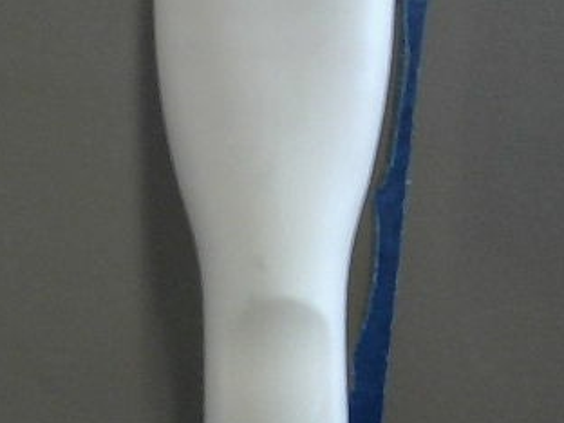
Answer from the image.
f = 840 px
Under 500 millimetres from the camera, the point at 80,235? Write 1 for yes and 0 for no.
1
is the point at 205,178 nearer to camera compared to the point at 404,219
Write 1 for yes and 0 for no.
1
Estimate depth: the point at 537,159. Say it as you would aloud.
two hundred thirty-nine millimetres
